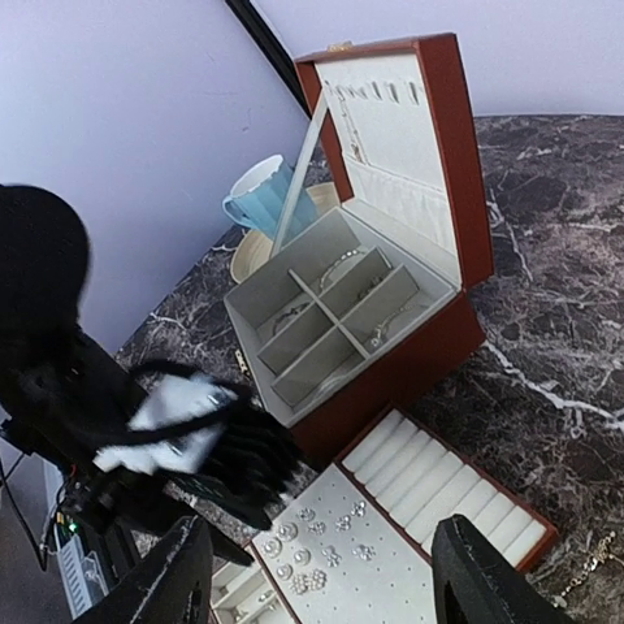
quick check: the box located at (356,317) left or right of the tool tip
Looks like right.

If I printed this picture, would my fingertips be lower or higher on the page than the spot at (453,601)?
The fingertips are higher in the picture.

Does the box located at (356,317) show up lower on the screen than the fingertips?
No.

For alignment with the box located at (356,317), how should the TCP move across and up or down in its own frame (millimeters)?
The gripper should go 30 mm right and 86 mm down.

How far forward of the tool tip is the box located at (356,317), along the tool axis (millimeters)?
Approximately 290 mm.

